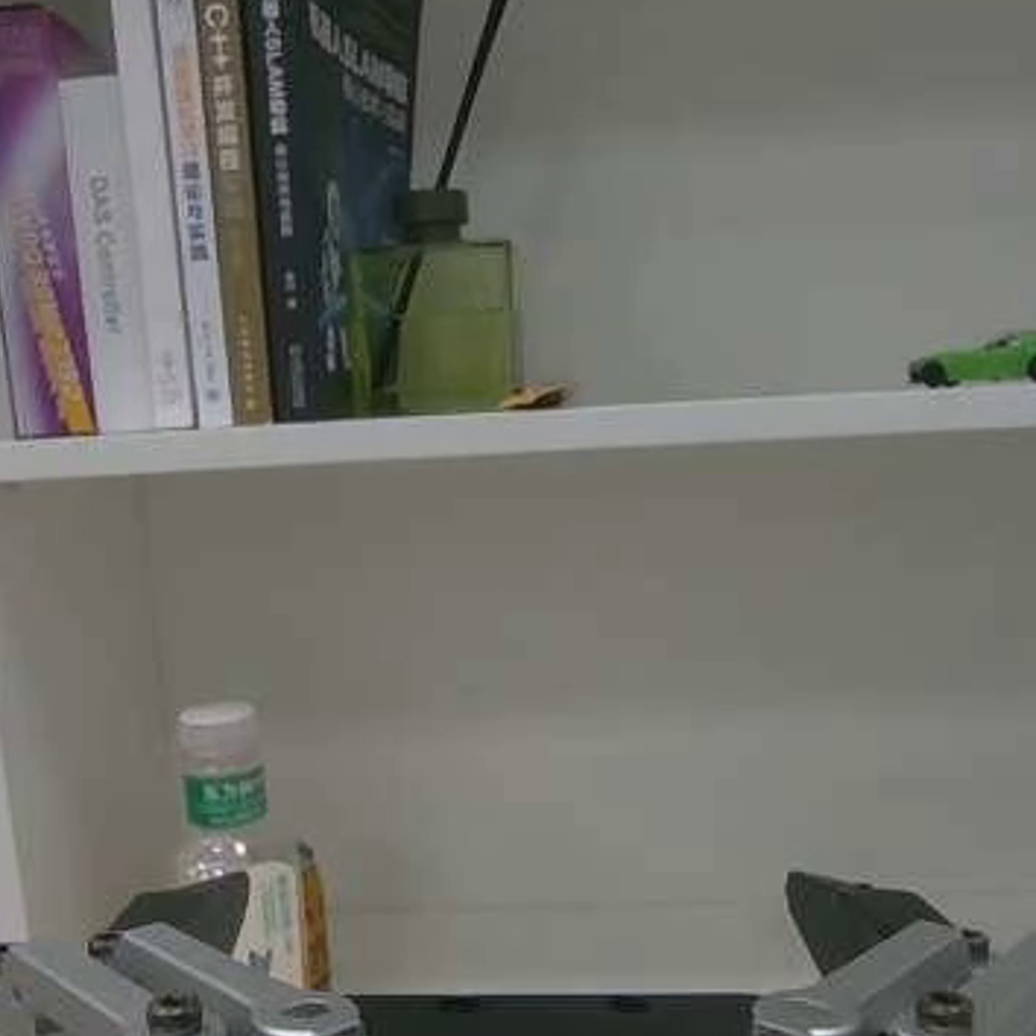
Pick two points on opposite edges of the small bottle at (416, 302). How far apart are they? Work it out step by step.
Physical size ≈ 8.7 cm
Edges: (355, 302), (516, 302)
Apparent size = 516 − 355 = 161 px
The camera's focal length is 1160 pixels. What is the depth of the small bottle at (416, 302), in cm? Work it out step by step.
Depth = focal length × physical size ÷ apparent size = 1160 × 8.7 ÷ 161 = 62.7 cm
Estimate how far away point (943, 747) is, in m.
0.770
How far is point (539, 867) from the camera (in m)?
0.805
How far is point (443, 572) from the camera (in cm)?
76.9
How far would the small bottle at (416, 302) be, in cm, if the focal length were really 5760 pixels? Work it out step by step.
Depth = focal length × physical size ÷ apparent size = 5760 × 8.7 ÷ 161 = 311.3 cm
